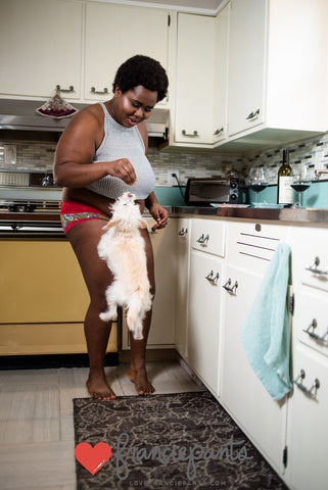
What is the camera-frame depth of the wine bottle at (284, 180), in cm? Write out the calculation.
Edges: (285, 149), (285, 205)
True size parallel to the image plane ~ 30.1 cm
Size in pixels = 205 - 149 = 56 px
Focal length ~ 460 px
Depth = focal length * true size / size in pixels = 460 * 30.1 / 56 = 247.2 cm
